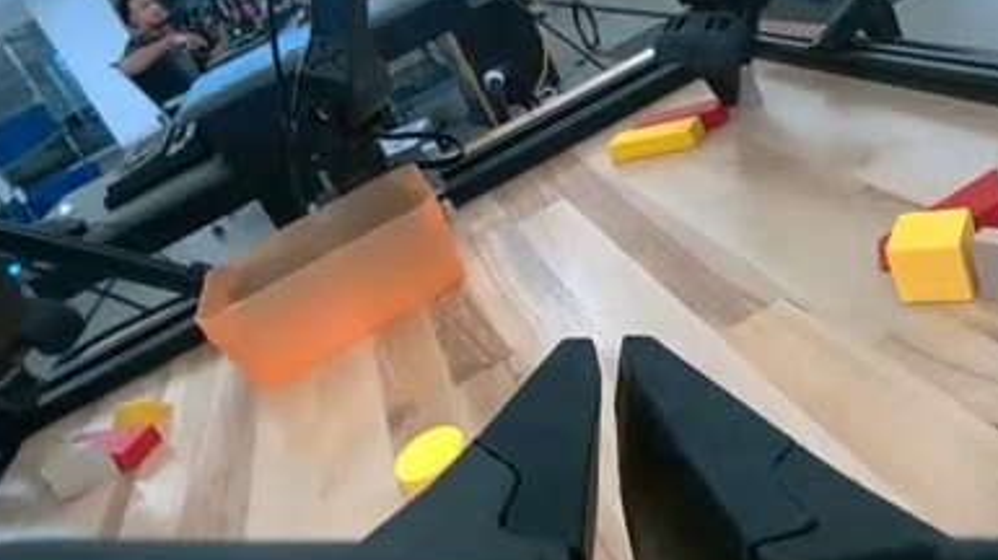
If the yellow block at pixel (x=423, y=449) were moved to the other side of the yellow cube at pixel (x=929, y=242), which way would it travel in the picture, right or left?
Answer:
Right
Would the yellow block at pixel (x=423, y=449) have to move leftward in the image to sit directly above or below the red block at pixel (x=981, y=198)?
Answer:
No
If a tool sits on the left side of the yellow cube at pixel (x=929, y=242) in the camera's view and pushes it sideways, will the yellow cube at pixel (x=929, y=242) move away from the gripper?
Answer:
Yes
